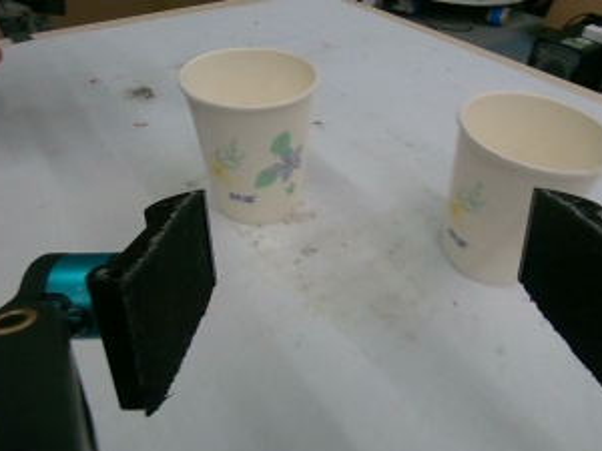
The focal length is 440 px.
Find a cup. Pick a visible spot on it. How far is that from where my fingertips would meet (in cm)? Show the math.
Where the fingertips would meet: pixel (367, 265), depth ≈ 11.2 cm
Cup: pixel (532, 145), depth ≈ 22.9 cm
Ahead = object depth − fingertip depth = 22.9 − 11.2 = 11.7 cm
Right of the fingertips ≈ 9.6 cm
Down from the fingertips ≈ -5.6 cm
Total distance = √(ahead² + right² + down²) = √(11.7² + 9.6² + (-5.6)²) = 16.1 cm
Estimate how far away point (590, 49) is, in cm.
138.5
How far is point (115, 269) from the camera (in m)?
0.068
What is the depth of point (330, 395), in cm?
18.5
